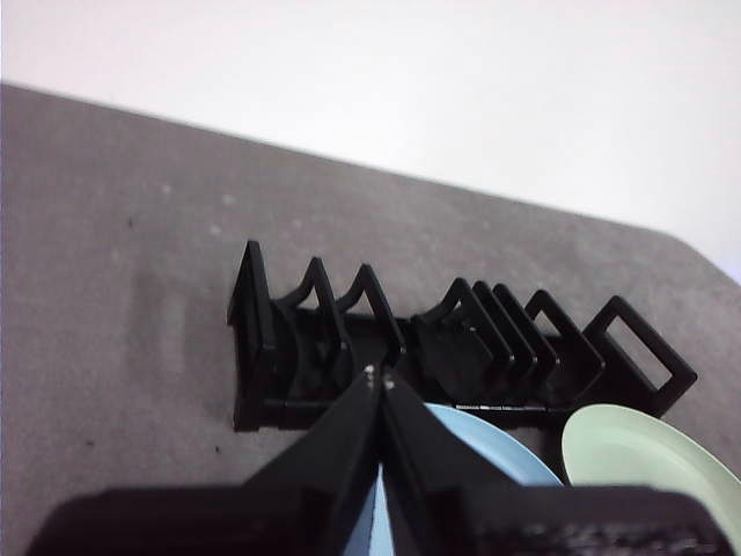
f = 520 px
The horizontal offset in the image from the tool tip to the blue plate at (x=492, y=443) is 9 cm to the right.
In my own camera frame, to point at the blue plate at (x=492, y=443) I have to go down.
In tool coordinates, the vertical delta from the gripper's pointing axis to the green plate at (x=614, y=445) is 23 cm down.
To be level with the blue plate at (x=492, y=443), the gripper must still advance 23 cm.
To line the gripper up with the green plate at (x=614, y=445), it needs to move 21 cm to the right.
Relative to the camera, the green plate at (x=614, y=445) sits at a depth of 47 cm.
